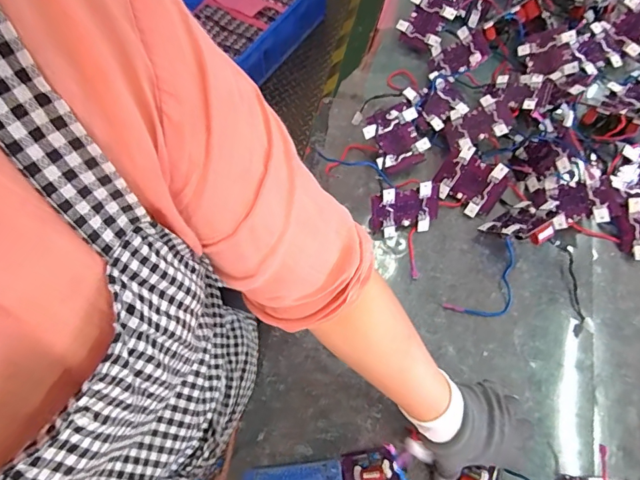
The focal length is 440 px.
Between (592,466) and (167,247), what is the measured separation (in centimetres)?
57.5

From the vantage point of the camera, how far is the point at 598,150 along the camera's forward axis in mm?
695

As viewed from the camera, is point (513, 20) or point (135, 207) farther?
point (513, 20)

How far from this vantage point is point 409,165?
71.9 centimetres

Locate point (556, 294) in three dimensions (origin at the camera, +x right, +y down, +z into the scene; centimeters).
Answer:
(32.9, 7.6, 61.4)

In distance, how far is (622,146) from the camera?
66.3 centimetres

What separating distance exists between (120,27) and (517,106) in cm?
66.1

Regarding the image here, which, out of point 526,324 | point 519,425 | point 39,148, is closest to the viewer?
point 39,148

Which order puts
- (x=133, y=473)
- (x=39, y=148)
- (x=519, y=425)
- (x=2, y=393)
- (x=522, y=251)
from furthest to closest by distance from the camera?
(x=522, y=251) → (x=519, y=425) → (x=133, y=473) → (x=2, y=393) → (x=39, y=148)

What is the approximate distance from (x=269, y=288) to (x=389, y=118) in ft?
1.468

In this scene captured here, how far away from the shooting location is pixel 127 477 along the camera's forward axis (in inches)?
11.61

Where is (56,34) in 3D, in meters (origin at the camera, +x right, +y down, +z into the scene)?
(-0.094, -0.074, 0.158)

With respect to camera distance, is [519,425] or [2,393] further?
[519,425]

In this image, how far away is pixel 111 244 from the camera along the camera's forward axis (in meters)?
0.199

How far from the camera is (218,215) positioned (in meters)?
0.244

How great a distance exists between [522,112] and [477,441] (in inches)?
19.83

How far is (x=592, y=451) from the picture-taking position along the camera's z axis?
54.1 cm

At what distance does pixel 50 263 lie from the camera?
0.596 ft

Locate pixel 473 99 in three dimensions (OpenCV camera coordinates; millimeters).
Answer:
(271, -249, 777)

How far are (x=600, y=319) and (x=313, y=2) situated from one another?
180.8 centimetres

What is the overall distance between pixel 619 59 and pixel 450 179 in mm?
396

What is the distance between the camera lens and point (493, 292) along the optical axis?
2.033ft
